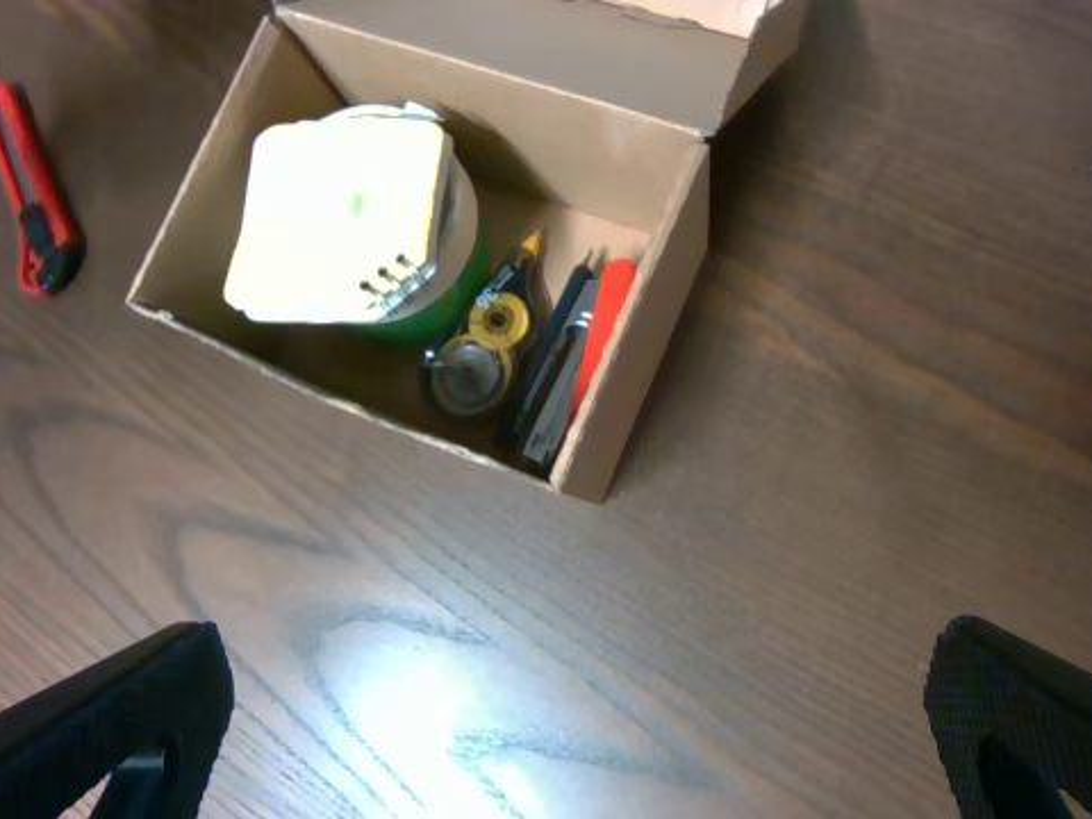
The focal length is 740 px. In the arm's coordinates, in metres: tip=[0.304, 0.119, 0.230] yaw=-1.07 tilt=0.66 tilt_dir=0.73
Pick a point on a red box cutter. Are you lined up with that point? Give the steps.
Red box cutter: at (51, 242)
Going straight down, the gripper lands at: (669, 601)
Gap right in the picture ~ -0.338 m
Gap up in the picture ~ 0.188 m
Picture right, in the arm's axes = (cos(yaw), sin(yaw)) = (cos(-1.07), sin(-1.07)) = (0.480, -0.877)
Picture up, in the arm's axes = (-sin(yaw), cos(yaw)) = (0.877, 0.480)
Move = gap right * picture right + gap up * picture up = -0.338 * (0.480, -0.877) + 0.188 * (0.877, 0.480) = (0.003, 0.387) m
Goal = tip + move = (0.304, 0.119) + (0.003, 0.387) = (0.307, 0.506) m
Length of the move = sqrt(0.003**2 + 0.387**2) = 0.387 m
Lined up (within 0.02 m)? 0.387 >= 0.02, so no
